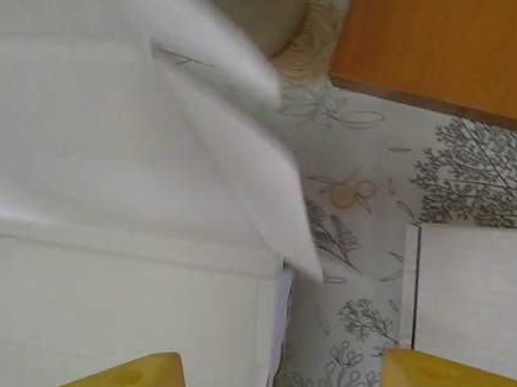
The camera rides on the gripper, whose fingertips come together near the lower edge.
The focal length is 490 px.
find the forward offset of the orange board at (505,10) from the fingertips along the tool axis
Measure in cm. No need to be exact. 14
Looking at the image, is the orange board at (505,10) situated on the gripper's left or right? right
